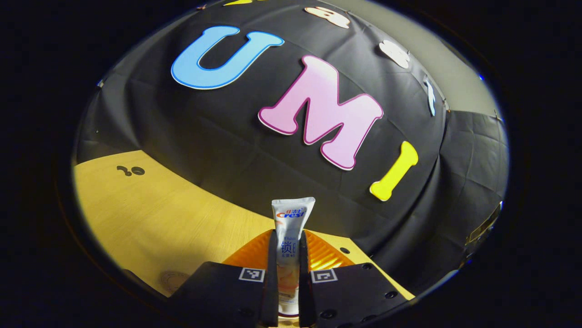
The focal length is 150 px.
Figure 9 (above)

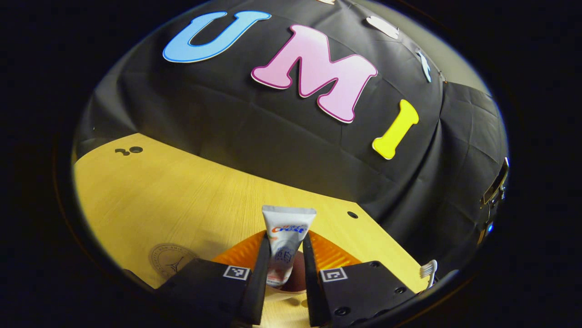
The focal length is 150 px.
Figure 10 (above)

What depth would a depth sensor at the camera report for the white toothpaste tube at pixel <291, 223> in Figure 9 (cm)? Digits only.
13.1
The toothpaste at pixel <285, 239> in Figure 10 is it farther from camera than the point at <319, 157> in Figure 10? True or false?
false
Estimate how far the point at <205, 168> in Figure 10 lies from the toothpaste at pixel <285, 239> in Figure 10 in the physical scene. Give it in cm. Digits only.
39.9
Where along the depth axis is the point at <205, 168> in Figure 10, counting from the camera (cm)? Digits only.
40.3
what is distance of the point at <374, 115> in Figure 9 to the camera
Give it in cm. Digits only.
43.2
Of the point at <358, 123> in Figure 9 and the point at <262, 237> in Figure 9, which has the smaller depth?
point at <262, 237> in Figure 9
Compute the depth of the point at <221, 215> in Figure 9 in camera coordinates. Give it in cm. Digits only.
39.0
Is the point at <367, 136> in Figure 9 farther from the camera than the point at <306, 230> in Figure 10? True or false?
true
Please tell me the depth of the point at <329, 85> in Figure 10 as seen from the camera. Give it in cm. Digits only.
37.2
